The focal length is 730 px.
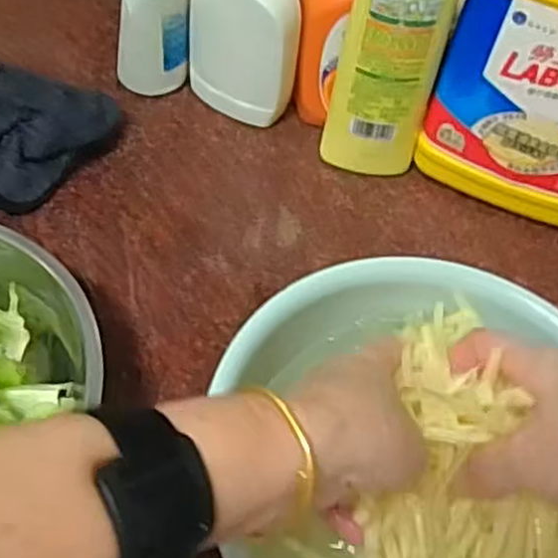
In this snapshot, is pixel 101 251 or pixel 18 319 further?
pixel 101 251

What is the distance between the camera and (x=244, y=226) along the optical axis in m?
0.54

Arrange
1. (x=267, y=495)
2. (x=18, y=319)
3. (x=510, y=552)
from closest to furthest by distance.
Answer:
(x=267, y=495) → (x=510, y=552) → (x=18, y=319)

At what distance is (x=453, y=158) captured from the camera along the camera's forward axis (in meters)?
0.54

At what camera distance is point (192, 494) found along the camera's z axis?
22.7 cm

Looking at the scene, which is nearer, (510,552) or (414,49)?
(510,552)

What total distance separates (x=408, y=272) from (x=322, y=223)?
145 millimetres

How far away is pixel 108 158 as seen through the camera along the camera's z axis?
1.825 feet

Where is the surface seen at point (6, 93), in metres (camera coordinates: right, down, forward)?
(-0.200, -0.136, 0.513)

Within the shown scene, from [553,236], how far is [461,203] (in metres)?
0.07

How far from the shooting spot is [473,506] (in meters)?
0.38

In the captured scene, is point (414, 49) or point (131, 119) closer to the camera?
point (414, 49)

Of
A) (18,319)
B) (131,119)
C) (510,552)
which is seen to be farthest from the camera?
(131,119)

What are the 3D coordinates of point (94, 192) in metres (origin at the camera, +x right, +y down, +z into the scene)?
(-0.139, -0.065, 0.538)

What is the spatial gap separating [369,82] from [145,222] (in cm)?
18.8

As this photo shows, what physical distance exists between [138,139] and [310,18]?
0.535ft

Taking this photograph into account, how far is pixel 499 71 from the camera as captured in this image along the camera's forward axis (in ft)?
1.53

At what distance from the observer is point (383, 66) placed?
0.48 meters

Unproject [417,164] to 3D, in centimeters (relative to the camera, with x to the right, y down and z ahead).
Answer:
(10.7, -8.9, 57.3)

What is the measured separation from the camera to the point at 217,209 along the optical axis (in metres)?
0.54

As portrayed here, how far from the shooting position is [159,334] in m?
0.47

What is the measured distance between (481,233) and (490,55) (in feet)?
0.45
